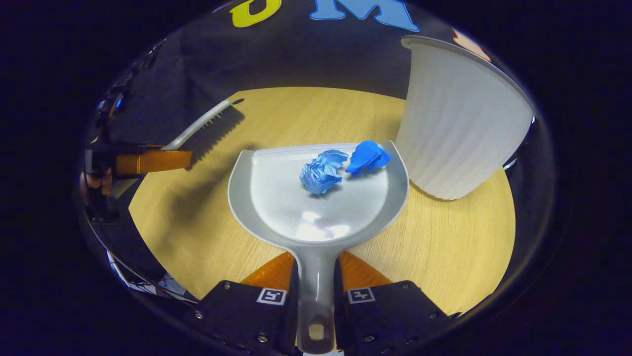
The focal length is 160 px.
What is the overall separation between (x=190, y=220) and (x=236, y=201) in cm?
14.4

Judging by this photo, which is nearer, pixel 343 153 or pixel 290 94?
pixel 343 153

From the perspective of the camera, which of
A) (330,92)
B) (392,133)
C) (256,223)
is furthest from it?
(330,92)

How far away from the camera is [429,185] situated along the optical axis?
0.525 ft

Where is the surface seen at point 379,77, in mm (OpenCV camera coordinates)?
(182, -343, 337)

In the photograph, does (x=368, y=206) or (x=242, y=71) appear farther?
(x=242, y=71)

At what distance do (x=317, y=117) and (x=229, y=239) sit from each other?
29.7 centimetres

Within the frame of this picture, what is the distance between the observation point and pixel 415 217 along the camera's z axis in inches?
6.82

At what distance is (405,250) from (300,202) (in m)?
0.142

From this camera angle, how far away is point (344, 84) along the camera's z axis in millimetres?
396

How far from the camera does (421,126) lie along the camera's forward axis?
0.128m

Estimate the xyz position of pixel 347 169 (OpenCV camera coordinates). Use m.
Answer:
(0.033, -0.016, 0.170)

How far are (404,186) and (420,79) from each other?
0.407 feet

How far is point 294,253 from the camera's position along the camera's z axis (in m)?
0.116

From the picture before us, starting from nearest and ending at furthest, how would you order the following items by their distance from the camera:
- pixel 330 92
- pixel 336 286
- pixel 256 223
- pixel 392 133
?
pixel 336 286 < pixel 256 223 < pixel 392 133 < pixel 330 92

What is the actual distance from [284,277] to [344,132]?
267mm

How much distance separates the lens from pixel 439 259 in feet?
0.438

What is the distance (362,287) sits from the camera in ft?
0.242

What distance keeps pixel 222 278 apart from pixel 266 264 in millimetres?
120

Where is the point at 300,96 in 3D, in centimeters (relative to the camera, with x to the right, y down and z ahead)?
(-4.6, -27.2, 38.2)

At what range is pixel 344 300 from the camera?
0.203 feet

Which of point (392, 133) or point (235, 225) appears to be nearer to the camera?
point (235, 225)

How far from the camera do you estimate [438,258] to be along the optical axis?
0.134 m
